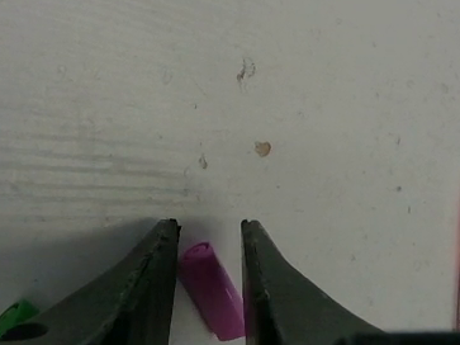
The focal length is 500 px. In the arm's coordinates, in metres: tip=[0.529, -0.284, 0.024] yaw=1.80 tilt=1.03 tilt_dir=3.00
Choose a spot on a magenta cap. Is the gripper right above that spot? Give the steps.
Magenta cap: pixel (210, 288)
Going straight down, the gripper lands at: (197, 228)
Offset right in the image ≈ 0.001 m
Offset up in the image ≈ -0.017 m
Image right, in the arm's axes = (cos(yaw), sin(yaw)) = (cos(1.80), sin(1.80)) = (-0.227, 0.974)
Image up, in the arm's axes = (-sin(yaw), cos(yaw)) = (-0.974, -0.227)
Move = offset right × image right + offset up × image up = 0.001 × (-0.227, 0.974) + (-0.017) × (-0.974, -0.227) = (0.016, 0.005) m
Target = tip + move = (0.529, -0.284) + (0.016, 0.005) = (0.545, -0.279) m
Length of the move = √(0.016² + 0.005²) = 0.017 m
Lined up (within 0.02 m)? 0.017 < 0.02, so yes
